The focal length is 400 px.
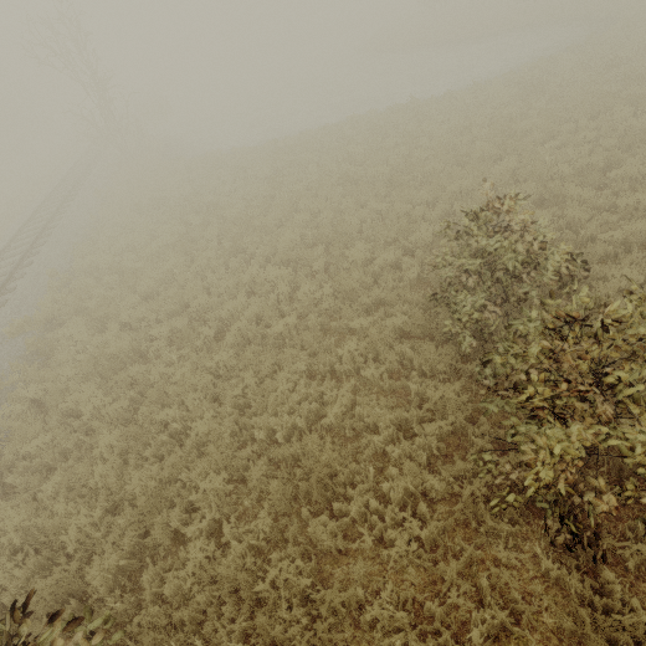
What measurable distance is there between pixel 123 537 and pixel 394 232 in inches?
330

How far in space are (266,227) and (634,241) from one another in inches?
364

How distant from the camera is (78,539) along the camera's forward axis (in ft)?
20.1

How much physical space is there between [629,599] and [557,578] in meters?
0.70

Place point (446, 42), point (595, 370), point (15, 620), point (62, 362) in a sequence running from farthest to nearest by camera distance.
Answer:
point (446, 42)
point (62, 362)
point (595, 370)
point (15, 620)

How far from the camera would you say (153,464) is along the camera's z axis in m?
6.50

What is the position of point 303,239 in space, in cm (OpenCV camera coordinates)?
(-59, -254, 1207)

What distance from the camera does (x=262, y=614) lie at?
4.43 meters

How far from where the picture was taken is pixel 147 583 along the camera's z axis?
5367mm

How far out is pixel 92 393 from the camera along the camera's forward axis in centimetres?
834

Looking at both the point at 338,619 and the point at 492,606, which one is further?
the point at 338,619

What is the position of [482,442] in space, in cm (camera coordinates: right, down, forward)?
(220, 165, 549)

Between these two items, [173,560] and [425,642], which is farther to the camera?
[173,560]

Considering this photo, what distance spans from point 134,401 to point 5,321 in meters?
6.85

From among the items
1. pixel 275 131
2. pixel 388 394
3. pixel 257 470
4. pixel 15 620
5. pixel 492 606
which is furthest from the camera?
pixel 275 131

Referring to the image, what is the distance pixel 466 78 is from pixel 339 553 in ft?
78.7

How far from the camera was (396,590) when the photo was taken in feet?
15.1

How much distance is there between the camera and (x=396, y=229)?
10169mm

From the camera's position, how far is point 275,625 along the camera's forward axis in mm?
4540

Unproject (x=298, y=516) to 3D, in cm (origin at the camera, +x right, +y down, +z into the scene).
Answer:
(-35, 278, 571)

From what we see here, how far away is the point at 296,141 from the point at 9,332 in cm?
1460

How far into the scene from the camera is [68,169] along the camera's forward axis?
27.7 metres

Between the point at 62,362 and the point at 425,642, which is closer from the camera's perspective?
the point at 425,642
